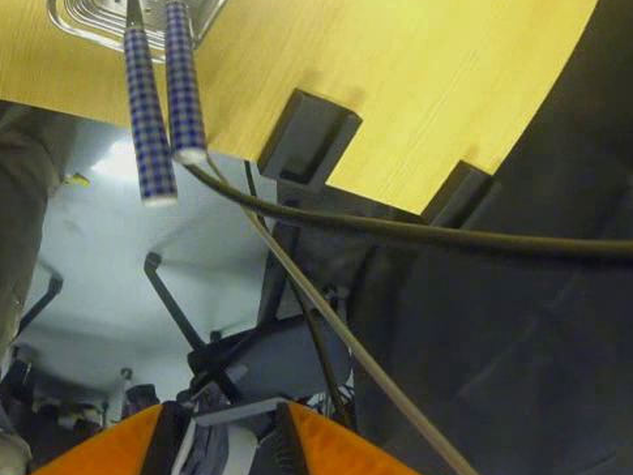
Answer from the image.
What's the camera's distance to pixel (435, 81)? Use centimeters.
30.4 cm.
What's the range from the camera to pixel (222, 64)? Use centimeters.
26.7 cm.
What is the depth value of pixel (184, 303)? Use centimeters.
136.0 cm.
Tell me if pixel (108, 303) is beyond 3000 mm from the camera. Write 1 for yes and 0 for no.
0
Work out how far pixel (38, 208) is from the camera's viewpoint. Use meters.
0.465 m.
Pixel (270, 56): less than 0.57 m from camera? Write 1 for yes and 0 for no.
1
